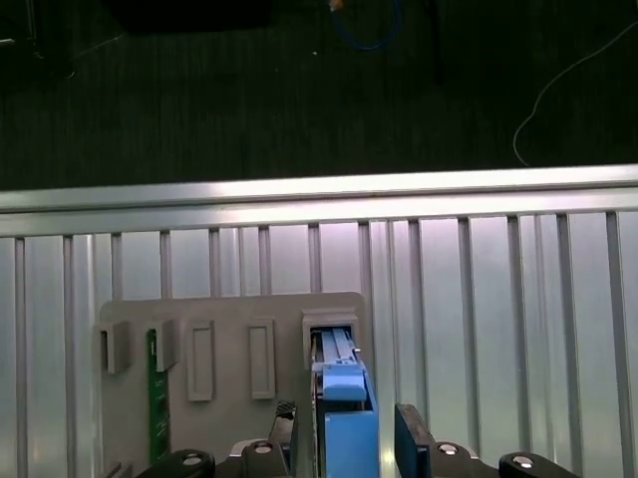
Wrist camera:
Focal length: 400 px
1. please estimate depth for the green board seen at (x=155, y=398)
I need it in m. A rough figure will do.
0.28
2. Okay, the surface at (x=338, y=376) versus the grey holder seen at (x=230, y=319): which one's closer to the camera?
surface at (x=338, y=376)
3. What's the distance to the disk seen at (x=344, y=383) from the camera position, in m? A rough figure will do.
0.16
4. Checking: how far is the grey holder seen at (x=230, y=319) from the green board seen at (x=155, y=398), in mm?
77
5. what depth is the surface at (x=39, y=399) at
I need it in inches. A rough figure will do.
12
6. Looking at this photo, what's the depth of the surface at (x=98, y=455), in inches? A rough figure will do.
12
